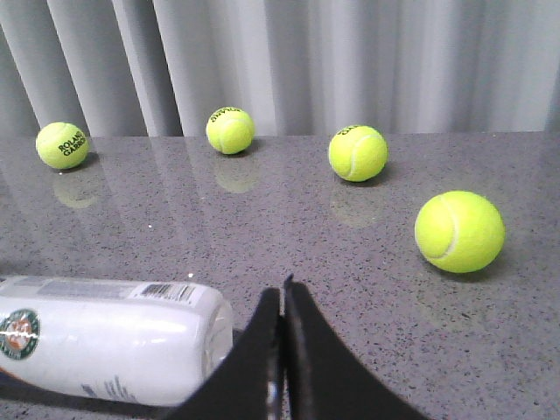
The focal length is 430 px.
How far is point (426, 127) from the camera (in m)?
0.62
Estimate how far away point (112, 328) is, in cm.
24.0
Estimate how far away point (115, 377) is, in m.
0.23
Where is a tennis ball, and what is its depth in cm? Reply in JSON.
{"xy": [459, 229], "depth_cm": 32.0}
